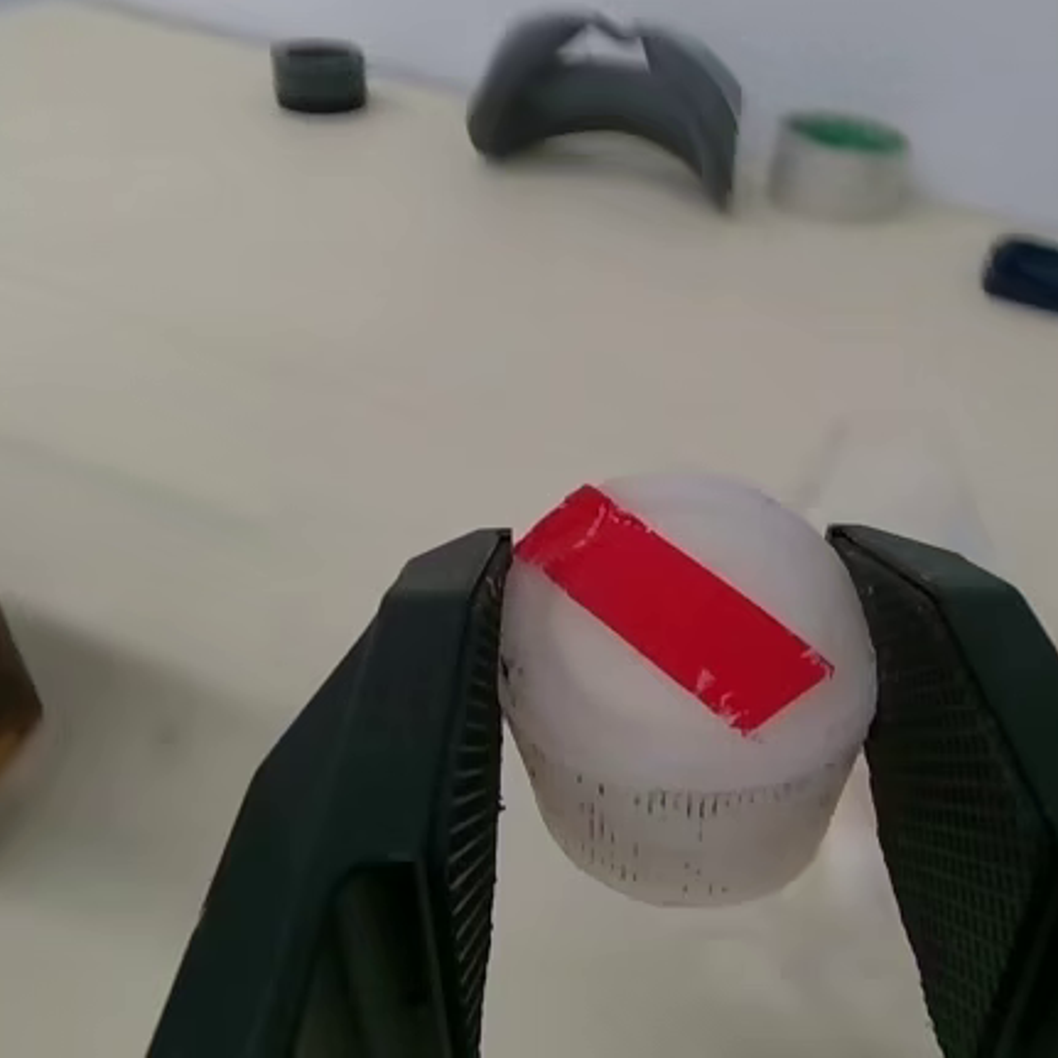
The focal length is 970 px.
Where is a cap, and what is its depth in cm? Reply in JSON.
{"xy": [683, 676], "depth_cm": 7.8}
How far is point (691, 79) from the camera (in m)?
0.572
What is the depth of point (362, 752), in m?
0.064
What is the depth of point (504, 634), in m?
0.087
